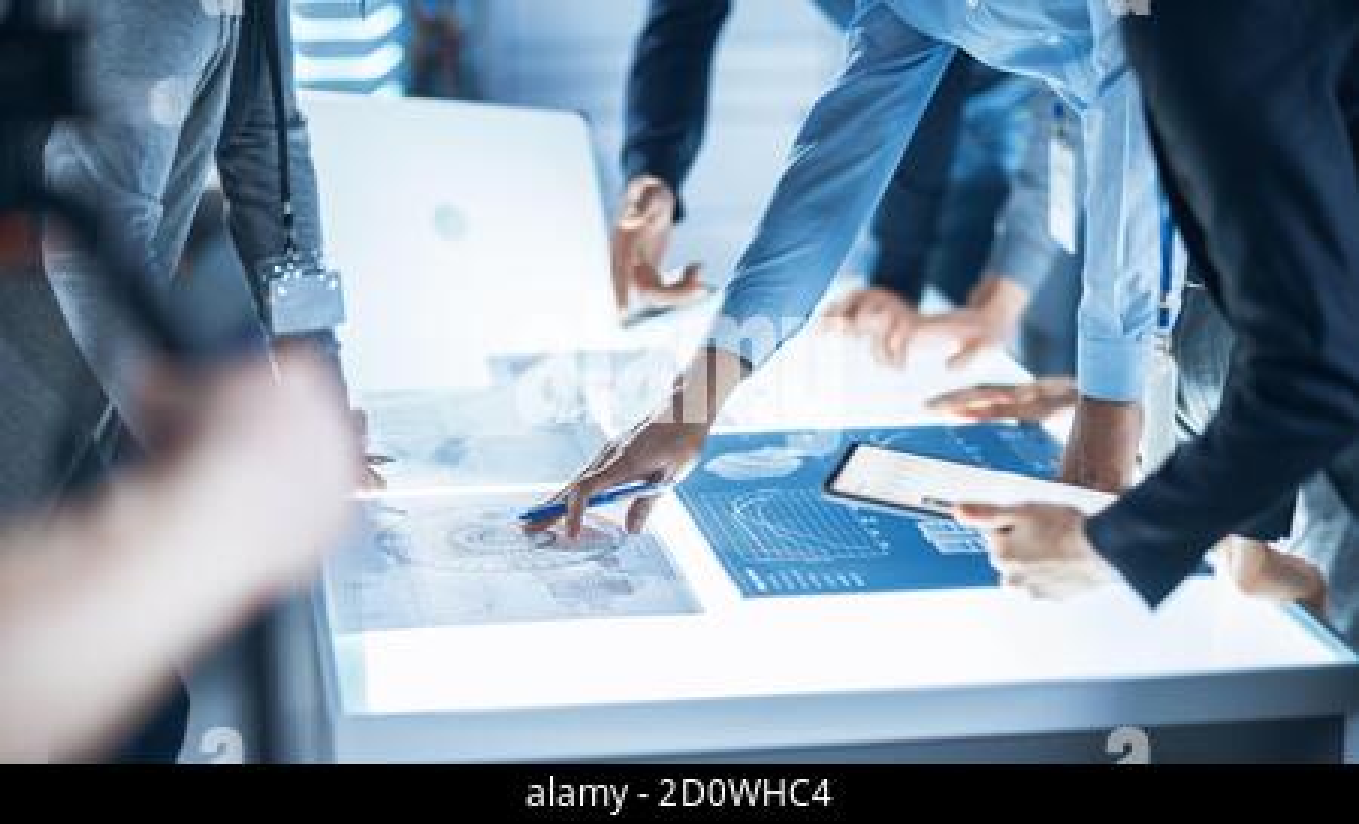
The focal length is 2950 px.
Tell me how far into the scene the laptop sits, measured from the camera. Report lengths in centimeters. 321
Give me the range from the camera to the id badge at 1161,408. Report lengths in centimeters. 262
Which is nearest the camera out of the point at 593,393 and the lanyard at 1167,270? lanyard at 1167,270
